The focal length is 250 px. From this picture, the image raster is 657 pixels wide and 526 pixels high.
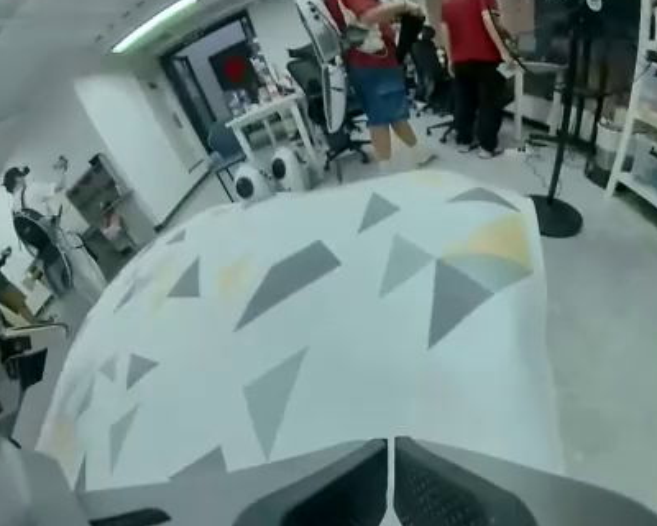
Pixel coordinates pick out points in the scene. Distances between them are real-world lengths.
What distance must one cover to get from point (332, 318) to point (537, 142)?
2.769 m

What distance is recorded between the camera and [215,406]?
0.606 feet

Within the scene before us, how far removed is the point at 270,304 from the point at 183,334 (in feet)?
0.378

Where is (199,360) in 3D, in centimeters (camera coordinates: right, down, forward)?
(-12.8, 8.8, 22.5)

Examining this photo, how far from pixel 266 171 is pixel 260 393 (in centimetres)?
219.9

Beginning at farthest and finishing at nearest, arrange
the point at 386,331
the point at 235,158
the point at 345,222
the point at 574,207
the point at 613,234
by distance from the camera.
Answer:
1. the point at 235,158
2. the point at 574,207
3. the point at 613,234
4. the point at 345,222
5. the point at 386,331

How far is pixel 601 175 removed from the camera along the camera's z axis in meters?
1.086

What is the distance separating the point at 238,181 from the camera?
2074mm

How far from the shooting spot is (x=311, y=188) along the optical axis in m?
2.255

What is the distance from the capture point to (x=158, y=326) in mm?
293

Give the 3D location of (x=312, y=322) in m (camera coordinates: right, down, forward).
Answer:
(-0.014, 0.049, 0.203)

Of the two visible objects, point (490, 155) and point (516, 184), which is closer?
point (516, 184)

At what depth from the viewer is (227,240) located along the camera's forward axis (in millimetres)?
370

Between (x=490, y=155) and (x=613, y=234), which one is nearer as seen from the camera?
(x=613, y=234)

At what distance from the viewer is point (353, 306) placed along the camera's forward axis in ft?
0.652

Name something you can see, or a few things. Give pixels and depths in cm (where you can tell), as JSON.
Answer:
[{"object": "tablecloth", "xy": [306, 327], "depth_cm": 20.3}, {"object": "stand", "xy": [580, 78]}]

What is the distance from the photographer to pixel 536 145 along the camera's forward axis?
1.757 m

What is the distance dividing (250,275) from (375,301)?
0.155 m
